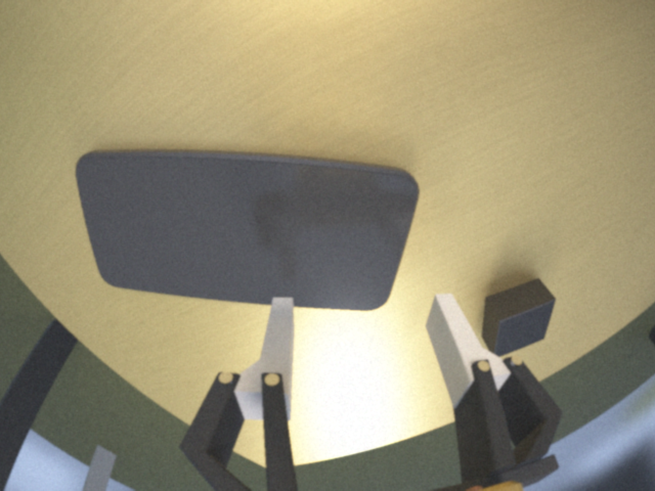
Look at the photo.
Of the phone located at (247, 225) and the block located at (517, 317), the more distant from the viewpoint is the block.
From the viewpoint of this photo, the spot at pixel (568, 304) is 19 cm away.
The spot at pixel (107, 164) has a depth from the camera of 11 cm.
